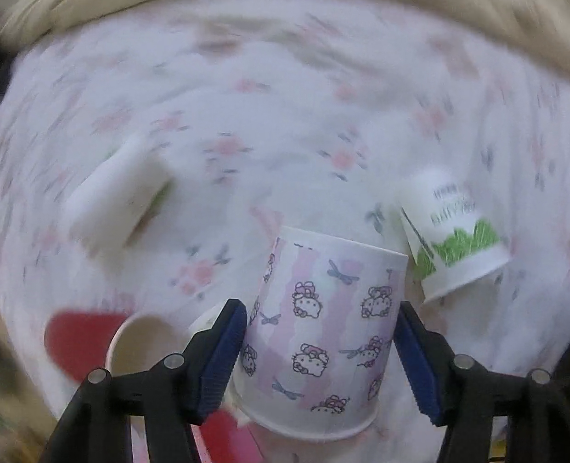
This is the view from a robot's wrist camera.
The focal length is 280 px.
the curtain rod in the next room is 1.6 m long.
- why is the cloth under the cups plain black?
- it isn't black, it's a whitish cloth with a floral print.
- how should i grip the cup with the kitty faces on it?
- squeeze it gently by the sides so the thin wall doesn't crumple.
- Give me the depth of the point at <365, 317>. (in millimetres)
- About 91 mm.
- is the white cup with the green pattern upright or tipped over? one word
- tipped
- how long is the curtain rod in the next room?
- it's 1.6 m long.
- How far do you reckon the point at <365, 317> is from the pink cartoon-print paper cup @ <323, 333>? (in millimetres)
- 16 mm or so.
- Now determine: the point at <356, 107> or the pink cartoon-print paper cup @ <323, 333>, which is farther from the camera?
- It's the point at <356, 107>.
